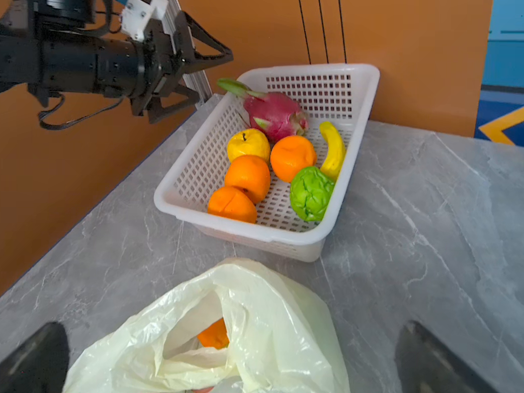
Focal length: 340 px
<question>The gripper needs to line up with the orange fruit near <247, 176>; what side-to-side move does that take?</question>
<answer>0.8 inches to the right</answer>
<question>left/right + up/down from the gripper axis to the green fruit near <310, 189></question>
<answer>4.2 inches to the right / 6.7 inches down</answer>
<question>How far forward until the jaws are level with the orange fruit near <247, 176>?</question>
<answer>15.7 inches</answer>
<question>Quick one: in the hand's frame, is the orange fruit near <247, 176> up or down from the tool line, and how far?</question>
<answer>7.5 inches down</answer>
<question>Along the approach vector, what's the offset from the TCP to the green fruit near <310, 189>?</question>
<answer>13.2 inches</answer>
